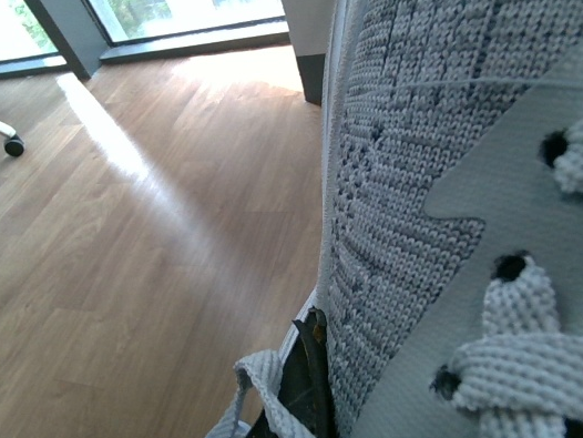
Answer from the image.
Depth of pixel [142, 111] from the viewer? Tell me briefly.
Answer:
Its depth is about 1359 mm.
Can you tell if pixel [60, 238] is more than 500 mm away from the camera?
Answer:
yep
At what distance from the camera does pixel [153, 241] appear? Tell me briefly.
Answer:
The depth is 904 mm.
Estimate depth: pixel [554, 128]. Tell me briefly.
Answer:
Close to 63 mm.
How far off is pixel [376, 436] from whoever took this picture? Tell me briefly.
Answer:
The camera is 69 mm from pixel [376, 436].
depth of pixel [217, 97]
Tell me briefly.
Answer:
About 1293 mm from the camera.
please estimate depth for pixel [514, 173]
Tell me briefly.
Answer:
It's 66 mm away.
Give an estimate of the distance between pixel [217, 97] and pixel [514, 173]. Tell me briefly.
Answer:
Best guess: 1299 mm.
